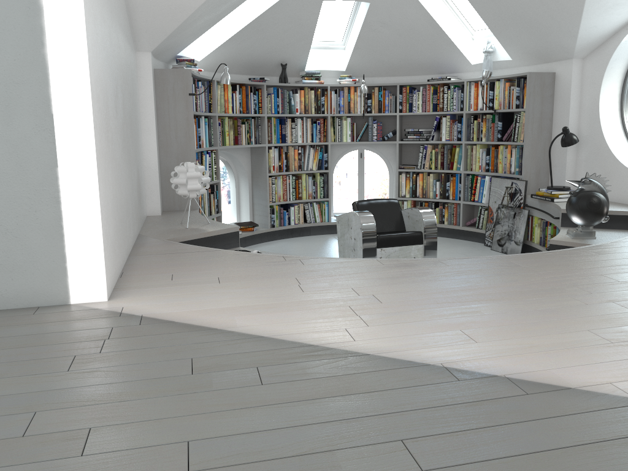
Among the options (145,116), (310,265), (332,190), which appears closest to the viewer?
(310,265)

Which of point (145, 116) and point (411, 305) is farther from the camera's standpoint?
point (145, 116)

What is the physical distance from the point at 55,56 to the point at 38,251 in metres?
0.86

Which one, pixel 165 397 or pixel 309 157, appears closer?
pixel 165 397

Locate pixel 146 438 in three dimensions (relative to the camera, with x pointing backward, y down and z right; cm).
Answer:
(-141, 57, -43)

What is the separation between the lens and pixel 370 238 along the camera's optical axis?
5.23 meters

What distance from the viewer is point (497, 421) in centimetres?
147

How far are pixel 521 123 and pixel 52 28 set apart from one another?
522cm

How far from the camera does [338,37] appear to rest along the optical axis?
19857 millimetres

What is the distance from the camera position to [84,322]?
7.48 feet

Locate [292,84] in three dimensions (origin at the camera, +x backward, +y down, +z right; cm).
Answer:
(-712, -177, -28)

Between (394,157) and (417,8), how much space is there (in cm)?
214

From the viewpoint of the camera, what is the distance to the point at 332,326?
219cm

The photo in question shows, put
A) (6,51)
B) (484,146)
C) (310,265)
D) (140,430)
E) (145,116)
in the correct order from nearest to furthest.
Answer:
(140,430), (6,51), (310,265), (145,116), (484,146)

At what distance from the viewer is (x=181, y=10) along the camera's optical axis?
433 centimetres

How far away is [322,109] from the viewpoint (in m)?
7.35

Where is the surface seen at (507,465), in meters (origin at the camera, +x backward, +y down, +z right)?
(-1.28, 0.58, 0.46)

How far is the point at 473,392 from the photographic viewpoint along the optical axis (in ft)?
5.36

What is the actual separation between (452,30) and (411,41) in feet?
1.72

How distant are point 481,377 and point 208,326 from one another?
1.08 m

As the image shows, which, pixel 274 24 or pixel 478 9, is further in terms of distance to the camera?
pixel 274 24

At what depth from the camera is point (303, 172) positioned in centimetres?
737

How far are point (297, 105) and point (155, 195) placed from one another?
2808 millimetres
